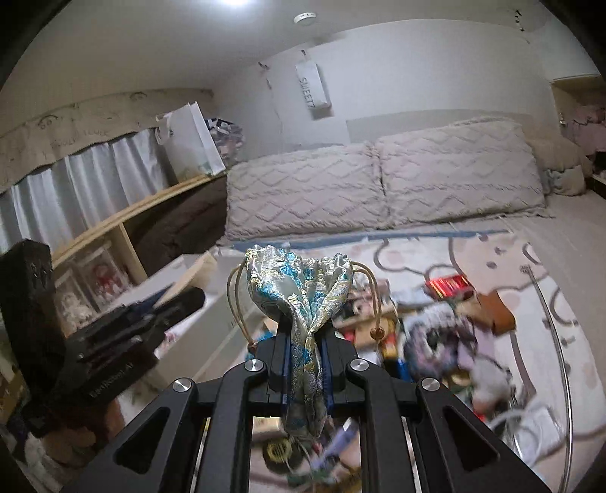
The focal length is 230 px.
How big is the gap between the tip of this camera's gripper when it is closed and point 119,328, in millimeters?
158

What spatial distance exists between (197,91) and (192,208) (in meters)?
1.004

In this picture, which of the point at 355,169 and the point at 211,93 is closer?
the point at 355,169

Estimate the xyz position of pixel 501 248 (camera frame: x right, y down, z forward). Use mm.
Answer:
(461, -29, 406)

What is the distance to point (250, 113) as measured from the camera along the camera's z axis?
1268mm

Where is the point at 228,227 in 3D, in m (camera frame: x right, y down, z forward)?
(-0.325, -0.143, 0.955)

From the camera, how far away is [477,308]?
0.256m

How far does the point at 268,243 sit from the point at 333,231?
0.235m

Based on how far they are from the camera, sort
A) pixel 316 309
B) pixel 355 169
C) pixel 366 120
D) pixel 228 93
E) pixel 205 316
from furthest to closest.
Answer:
pixel 228 93 > pixel 366 120 > pixel 355 169 > pixel 205 316 > pixel 316 309

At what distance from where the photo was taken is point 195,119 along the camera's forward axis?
82.8 centimetres

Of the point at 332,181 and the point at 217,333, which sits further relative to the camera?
the point at 332,181

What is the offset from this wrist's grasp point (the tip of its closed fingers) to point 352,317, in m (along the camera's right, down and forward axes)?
(0.076, 0.055, 0.239)

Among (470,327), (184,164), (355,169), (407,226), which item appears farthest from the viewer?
(184,164)

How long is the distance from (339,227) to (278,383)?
0.751 meters

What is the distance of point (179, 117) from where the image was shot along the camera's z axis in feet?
2.631

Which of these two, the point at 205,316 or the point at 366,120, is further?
the point at 366,120

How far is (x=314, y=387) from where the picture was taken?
0.287 feet

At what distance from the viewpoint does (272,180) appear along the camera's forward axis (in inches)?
35.38

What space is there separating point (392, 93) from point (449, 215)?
0.791 metres

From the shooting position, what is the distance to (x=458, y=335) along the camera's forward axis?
234 mm

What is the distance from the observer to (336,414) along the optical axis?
0.064 meters

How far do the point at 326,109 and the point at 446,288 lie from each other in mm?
1181

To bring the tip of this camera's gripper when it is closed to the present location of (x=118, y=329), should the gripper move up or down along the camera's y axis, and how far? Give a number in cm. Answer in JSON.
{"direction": "down", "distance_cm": 2.1}

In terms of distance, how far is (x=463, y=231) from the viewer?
0.516 meters

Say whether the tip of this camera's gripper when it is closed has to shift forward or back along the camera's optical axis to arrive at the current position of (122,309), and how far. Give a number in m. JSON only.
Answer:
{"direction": "forward", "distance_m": 0.024}

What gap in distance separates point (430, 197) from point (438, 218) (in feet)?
0.263

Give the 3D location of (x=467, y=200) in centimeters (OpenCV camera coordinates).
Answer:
(54.1, -20.2, 62.2)
